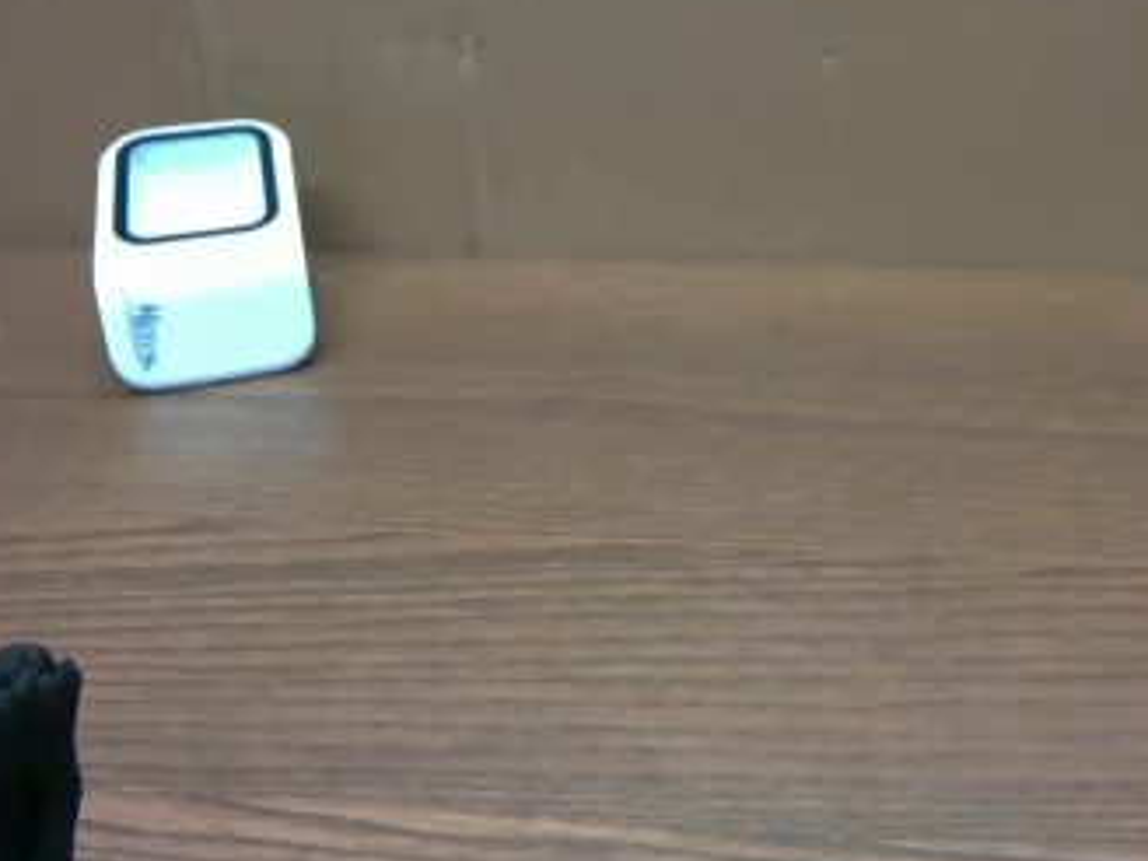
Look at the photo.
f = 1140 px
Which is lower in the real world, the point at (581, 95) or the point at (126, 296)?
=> The point at (126, 296)
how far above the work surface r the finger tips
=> Roughly 0.185 m
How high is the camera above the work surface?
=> Roughly 0.257 m
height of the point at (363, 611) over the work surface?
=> Roughly 0.000 m
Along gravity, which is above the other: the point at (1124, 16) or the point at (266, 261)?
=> The point at (1124, 16)
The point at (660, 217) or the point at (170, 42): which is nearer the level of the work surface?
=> The point at (660, 217)
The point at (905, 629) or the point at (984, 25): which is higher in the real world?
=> The point at (984, 25)
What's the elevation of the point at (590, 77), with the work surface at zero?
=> Roughly 0.103 m
